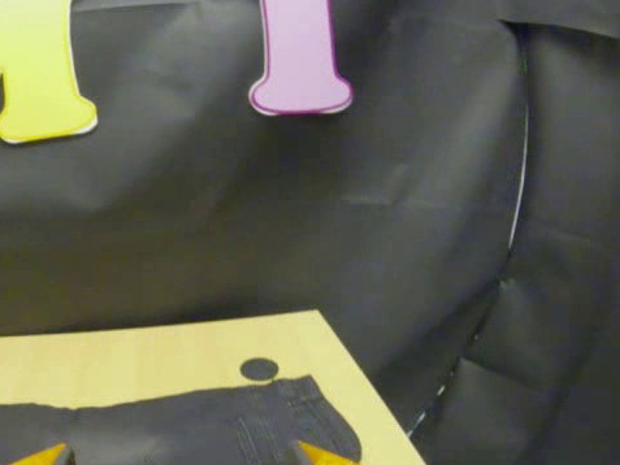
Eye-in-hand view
How far is the spot at pixel column 187, row 334 from where the picture was taken (mm)? Just the number.

626

hey which is further back, the spot at pixel column 83, row 379 or the spot at pixel column 445, row 220

spot at pixel column 445, row 220

Length of the straight line joining the spot at pixel column 161, row 327 and the spot at pixel column 445, row 220 (mm)? Just the number.

541

What's nearer the camera in this picture, the spot at pixel column 174, row 111 or the spot at pixel column 161, row 327?

spot at pixel column 174, row 111

What's the camera's distance to the spot at pixel column 332, row 85 (mm)? Just the number.

608

Report the depth value at the spot at pixel column 320, row 107. (Unit: mm) Just the number.

613

how far between the spot at pixel column 332, row 85 and the spot at pixel column 83, row 379
(Unit: mm) Just the number.

613

